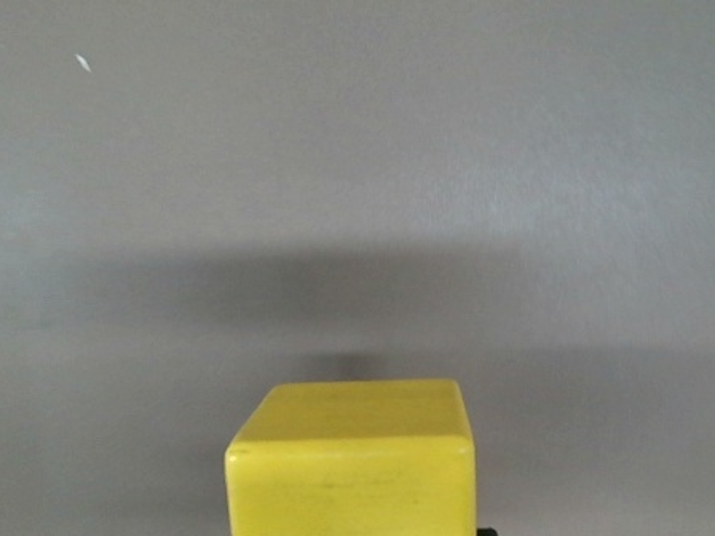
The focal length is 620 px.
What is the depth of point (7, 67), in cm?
24.7
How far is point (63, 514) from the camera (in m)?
0.275
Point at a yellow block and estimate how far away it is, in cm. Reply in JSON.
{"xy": [350, 474], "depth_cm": 11.9}
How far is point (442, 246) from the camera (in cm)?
24.4
